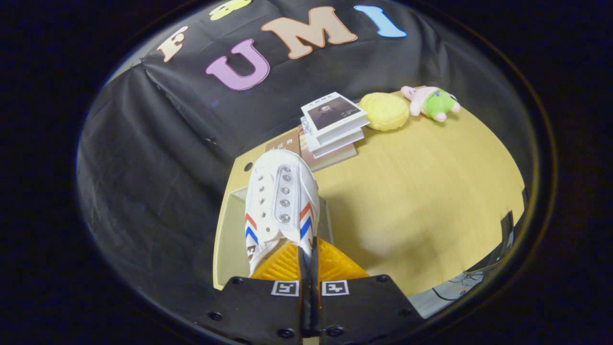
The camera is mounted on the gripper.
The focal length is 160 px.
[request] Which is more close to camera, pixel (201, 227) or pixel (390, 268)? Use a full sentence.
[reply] Looking at pixel (201, 227) and pixel (390, 268), the camera sits closer to pixel (390, 268).
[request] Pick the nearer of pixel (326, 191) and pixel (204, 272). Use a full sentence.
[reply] Of pixel (326, 191) and pixel (204, 272), the shallower in depth is pixel (326, 191).
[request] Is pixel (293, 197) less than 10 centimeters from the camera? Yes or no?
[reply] no
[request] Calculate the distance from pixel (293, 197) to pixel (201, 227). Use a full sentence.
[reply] The segment joining pixel (293, 197) and pixel (201, 227) has a length of 85.0 centimeters.
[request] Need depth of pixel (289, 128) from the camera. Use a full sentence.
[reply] The estimated depth of pixel (289, 128) from the camera is 88.8 centimeters.
